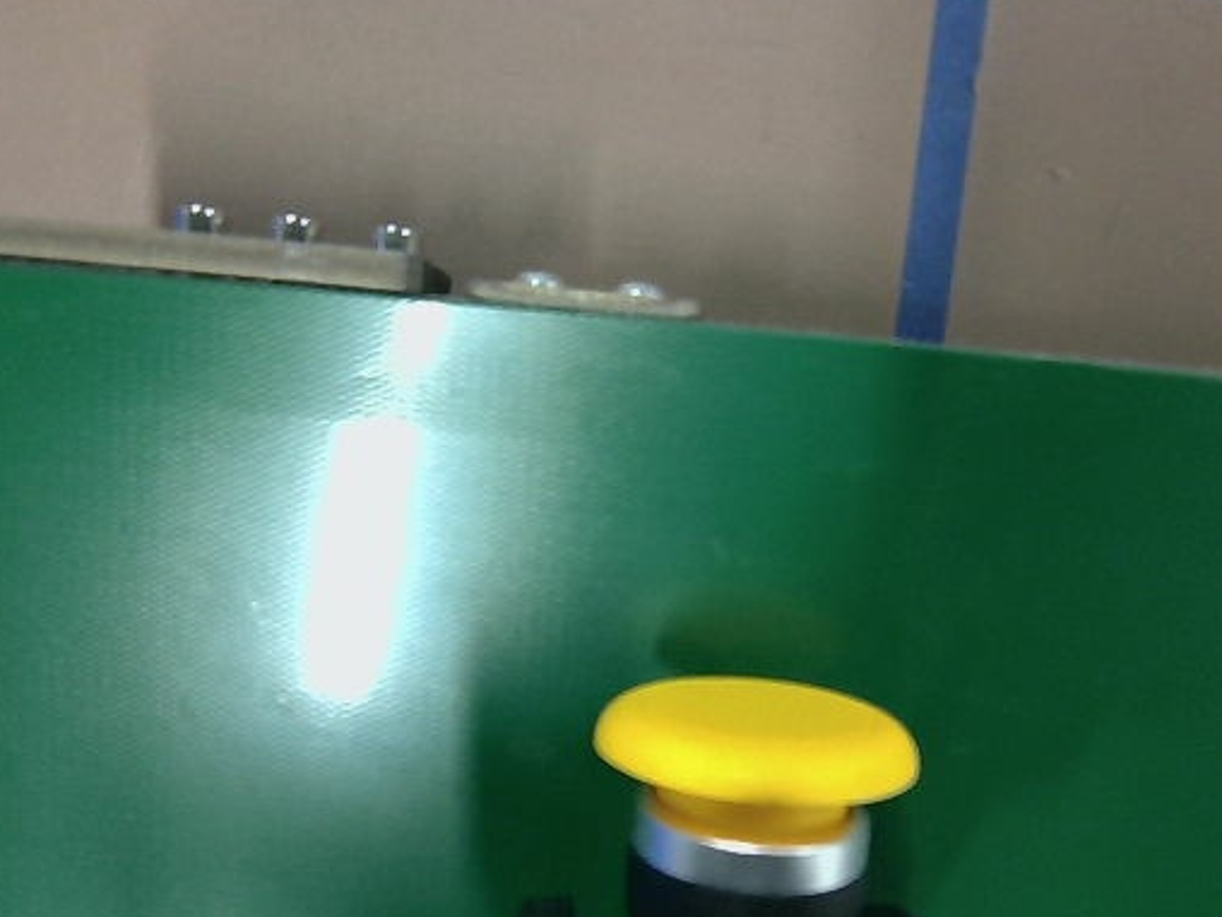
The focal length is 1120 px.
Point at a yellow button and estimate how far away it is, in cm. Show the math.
Pixel: (746, 756)
Endpoints: (594, 741), (914, 776)
Span in the image = √((914 - 594)² + (776 - 741)²) = 322 px
Actual span ≈ 4.3 cm
Distance from the camera = focal length · actual span / span in the image = 1120 · 4.3 / 322 = 15.0 cm
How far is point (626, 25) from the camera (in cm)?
21.7
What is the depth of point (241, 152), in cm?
22.2
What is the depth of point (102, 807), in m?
0.171
